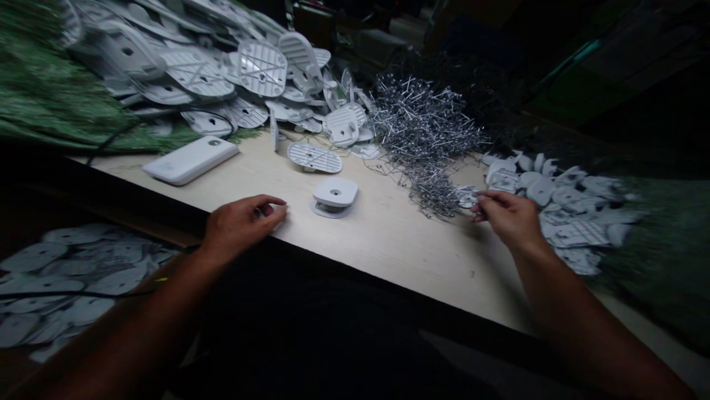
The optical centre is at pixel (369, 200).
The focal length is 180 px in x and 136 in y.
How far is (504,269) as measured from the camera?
0.384 metres

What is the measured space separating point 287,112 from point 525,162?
71.2cm

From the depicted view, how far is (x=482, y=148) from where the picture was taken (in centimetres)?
57.5

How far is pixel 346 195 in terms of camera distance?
0.351 metres

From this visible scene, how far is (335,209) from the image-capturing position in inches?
14.42

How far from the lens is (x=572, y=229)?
17.41 inches

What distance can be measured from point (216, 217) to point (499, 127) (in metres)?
0.801

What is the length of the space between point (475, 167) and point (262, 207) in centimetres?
61.8

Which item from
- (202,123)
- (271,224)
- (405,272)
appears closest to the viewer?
(271,224)

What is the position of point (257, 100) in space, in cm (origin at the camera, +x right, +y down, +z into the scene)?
(-26.7, -31.6, 42.0)

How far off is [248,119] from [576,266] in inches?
35.26

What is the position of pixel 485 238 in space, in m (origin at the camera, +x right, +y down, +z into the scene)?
(0.277, 0.121, 0.421)

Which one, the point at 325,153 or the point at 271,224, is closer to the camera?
the point at 271,224

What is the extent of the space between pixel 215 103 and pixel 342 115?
284mm

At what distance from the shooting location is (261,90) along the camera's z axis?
1.264 ft

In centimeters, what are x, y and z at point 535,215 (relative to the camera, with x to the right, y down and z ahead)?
(26.4, 3.1, 27.9)

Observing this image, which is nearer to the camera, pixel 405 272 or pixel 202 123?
pixel 405 272

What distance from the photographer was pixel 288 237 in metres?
0.323

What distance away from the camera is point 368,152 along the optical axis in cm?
47.9

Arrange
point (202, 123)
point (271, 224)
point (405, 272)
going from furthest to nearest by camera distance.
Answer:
point (202, 123)
point (405, 272)
point (271, 224)

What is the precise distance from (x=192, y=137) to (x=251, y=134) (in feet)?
0.366

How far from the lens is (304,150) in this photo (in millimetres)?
400

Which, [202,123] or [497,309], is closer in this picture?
[497,309]
